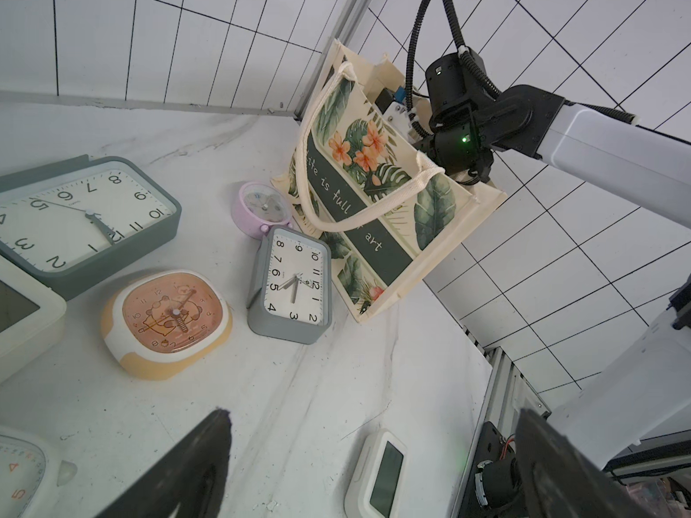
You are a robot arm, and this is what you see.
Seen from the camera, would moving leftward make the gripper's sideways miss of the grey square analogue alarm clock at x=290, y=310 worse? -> no
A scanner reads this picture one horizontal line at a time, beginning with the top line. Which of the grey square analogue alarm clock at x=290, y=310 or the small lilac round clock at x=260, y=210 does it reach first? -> the small lilac round clock
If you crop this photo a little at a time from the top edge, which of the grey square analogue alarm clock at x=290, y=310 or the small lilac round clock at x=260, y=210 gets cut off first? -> the small lilac round clock
